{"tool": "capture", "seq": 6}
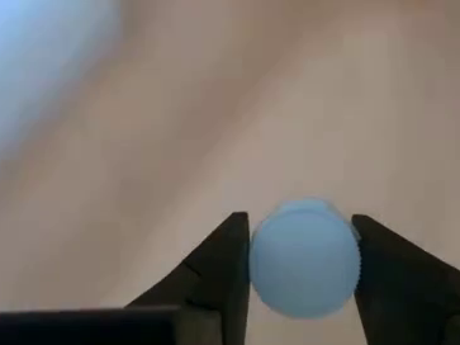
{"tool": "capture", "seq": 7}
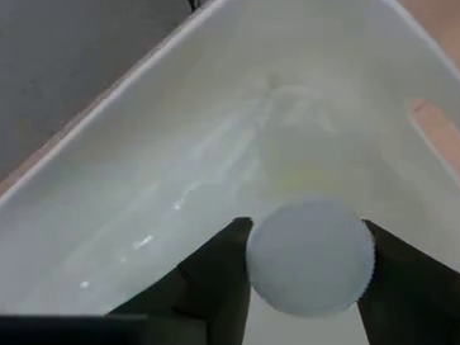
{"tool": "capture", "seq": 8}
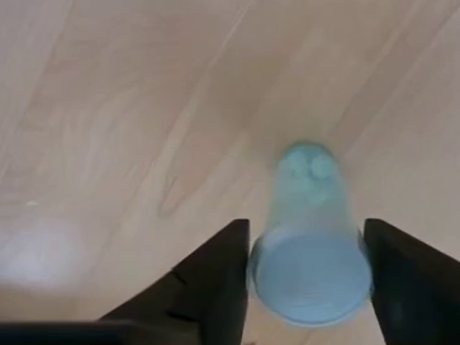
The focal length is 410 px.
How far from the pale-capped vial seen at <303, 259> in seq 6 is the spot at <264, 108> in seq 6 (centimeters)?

The direct distance between the spot at <264, 108> in seq 6 and the pale-capped vial seen at <303, 259> in seq 6 works out to 18.7 cm.

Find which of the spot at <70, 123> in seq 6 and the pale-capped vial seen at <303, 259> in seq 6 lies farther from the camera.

Ranking the spot at <70, 123> in seq 6 and the pale-capped vial seen at <303, 259> in seq 6 by depth, the farther comes out as the spot at <70, 123> in seq 6.

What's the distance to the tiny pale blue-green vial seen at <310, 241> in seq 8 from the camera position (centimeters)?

The depth of the tiny pale blue-green vial seen at <310, 241> in seq 8 is 9.4 cm.

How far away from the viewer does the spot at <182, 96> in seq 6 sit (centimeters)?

The spot at <182, 96> in seq 6 appears at a camera distance of 27.9 cm.

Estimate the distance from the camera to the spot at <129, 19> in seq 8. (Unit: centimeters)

From the lens, the spot at <129, 19> in seq 8 is about 13.6 cm away.

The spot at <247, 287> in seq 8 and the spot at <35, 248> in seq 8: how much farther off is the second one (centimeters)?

The distance from the camera to the spot at <35, 248> in seq 8 exceeds that to the spot at <247, 287> in seq 8 by 7.9 cm.

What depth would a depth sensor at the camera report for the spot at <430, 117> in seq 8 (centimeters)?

In camera coordinates, the spot at <430, 117> in seq 8 has a depth of 13.4 cm.

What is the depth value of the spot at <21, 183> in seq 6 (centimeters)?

The range from the camera to the spot at <21, 183> in seq 6 is 26.6 cm.

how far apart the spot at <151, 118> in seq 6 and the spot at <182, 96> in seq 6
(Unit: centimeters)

The spot at <182, 96> in seq 6 lies at a distance from the spot at <151, 118> in seq 6 of about 2.5 cm.

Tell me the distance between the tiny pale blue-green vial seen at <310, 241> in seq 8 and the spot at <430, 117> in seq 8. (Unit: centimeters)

The distance from the tiny pale blue-green vial seen at <310, 241> in seq 8 to the spot at <430, 117> in seq 8 is 7.3 cm.

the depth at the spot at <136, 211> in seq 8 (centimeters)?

The distance between the lens and the spot at <136, 211> in seq 8 is 16.4 cm.

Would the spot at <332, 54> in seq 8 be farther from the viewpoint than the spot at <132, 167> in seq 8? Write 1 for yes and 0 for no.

0

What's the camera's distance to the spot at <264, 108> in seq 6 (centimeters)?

Judging by eye, the spot at <264, 108> in seq 6 is 27.3 cm from the camera.

